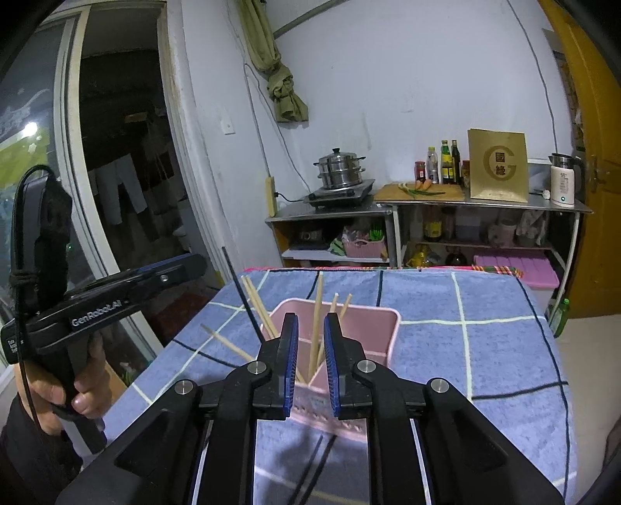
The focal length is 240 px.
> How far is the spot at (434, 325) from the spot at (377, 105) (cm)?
Somewhere around 139.2 cm.
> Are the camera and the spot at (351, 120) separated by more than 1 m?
yes
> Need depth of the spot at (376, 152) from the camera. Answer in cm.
Looks like 137.6 cm.
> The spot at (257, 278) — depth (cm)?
It's 66.1 cm away.
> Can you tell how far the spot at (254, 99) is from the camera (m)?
1.220 m.
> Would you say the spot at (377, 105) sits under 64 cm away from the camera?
no
